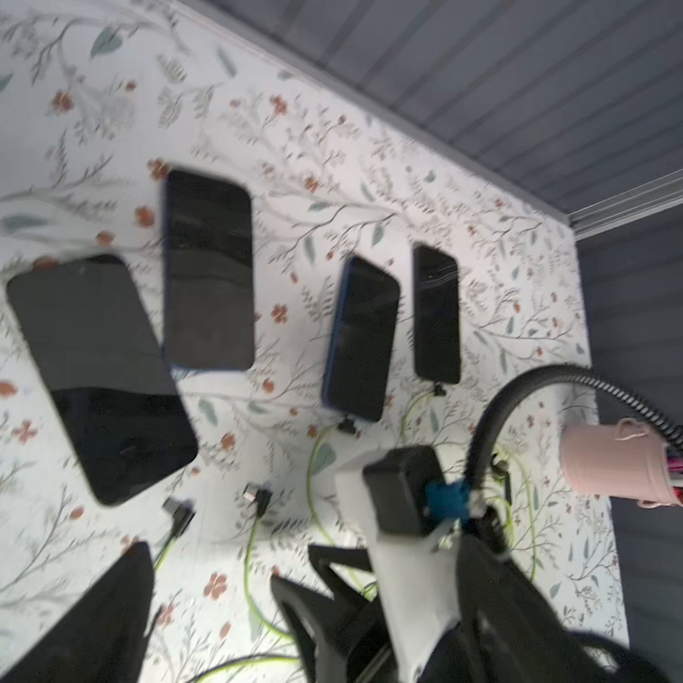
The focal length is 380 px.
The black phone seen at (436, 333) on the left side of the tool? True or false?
false
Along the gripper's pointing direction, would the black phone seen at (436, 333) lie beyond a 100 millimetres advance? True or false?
true
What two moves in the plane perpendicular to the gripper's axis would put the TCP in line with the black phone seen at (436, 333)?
right by 154 millimetres; down by 101 millimetres
